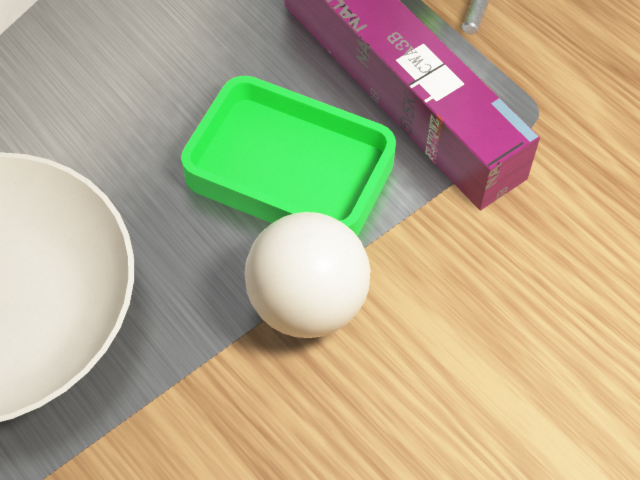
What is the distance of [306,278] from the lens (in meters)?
0.554

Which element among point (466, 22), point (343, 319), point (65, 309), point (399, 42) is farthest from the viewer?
point (466, 22)

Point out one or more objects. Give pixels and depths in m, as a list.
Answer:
- ball (307, 275): 0.554 m

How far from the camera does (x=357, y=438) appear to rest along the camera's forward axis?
0.578 metres

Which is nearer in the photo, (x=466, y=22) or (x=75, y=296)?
(x=75, y=296)

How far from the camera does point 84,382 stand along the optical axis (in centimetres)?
59.3

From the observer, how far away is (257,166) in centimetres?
65.9

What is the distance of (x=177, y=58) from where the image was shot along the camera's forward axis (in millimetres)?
704

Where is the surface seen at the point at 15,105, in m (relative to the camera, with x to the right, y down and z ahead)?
(-0.188, -0.083, 0.685)

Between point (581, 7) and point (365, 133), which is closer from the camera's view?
point (365, 133)

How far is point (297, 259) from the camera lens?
0.556m

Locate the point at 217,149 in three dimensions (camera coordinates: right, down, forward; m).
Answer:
(-0.062, -0.054, 0.665)

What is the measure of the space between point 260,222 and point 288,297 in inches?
3.77

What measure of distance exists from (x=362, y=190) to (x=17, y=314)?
20.8 cm

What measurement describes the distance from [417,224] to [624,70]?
178mm

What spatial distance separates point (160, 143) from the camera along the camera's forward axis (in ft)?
2.201

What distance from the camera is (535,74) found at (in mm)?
699

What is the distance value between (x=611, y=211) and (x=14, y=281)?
1.133ft
